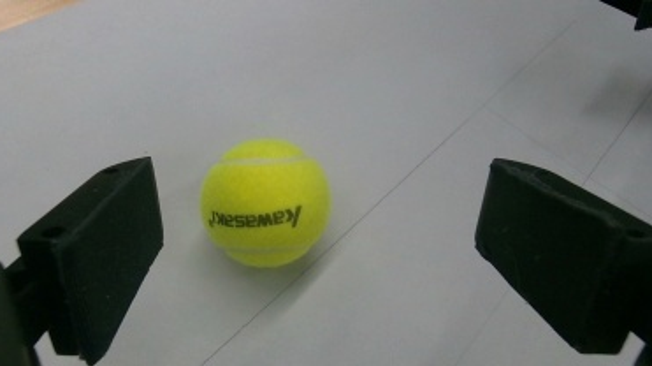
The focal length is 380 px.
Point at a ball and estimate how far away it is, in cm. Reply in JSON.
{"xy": [266, 203], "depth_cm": 17.0}
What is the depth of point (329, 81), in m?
0.303
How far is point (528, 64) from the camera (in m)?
0.346
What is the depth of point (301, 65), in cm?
30.8
